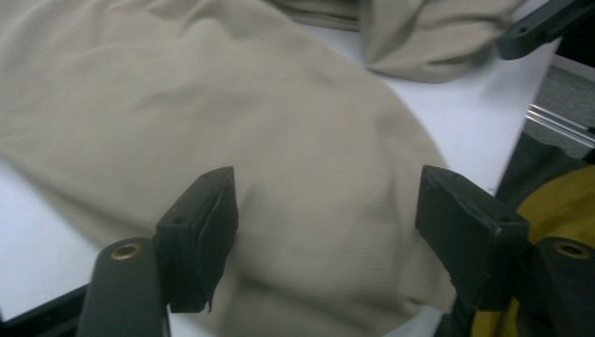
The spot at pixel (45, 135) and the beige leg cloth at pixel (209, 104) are 80 mm apart.
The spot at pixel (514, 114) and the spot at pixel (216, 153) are 178 mm apart.
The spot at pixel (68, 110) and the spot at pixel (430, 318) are 191 mm apart.
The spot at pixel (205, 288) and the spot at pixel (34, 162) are 126 mm apart.
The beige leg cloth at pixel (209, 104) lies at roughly 166 mm from the camera.
